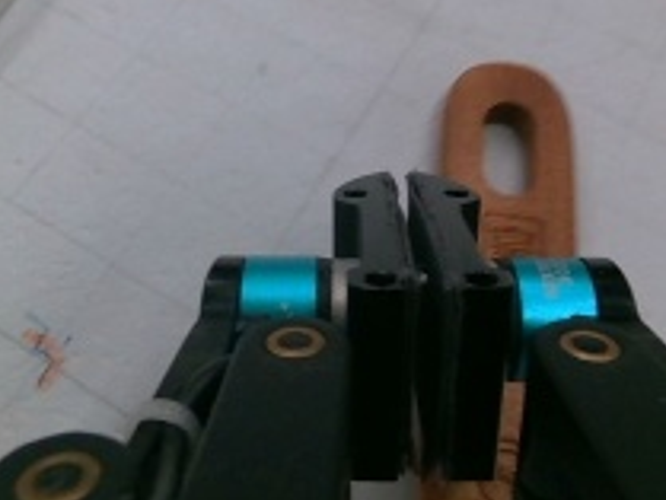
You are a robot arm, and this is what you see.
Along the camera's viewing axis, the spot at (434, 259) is 3.1 inches out.
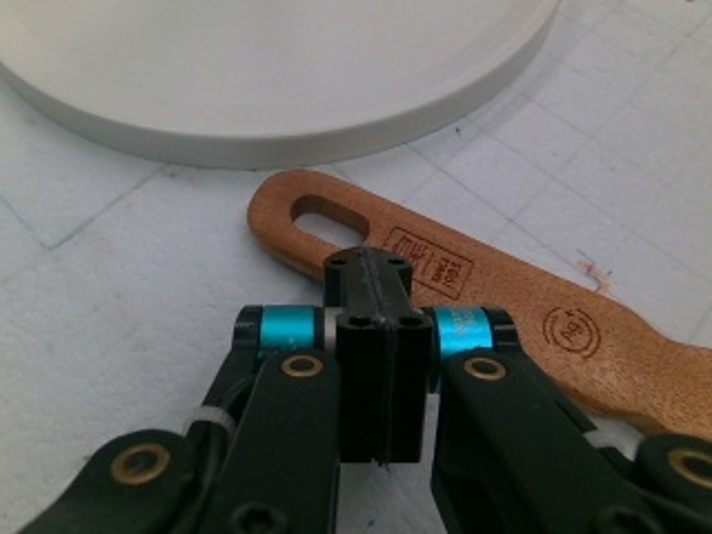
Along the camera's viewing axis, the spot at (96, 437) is 3.8 inches out.
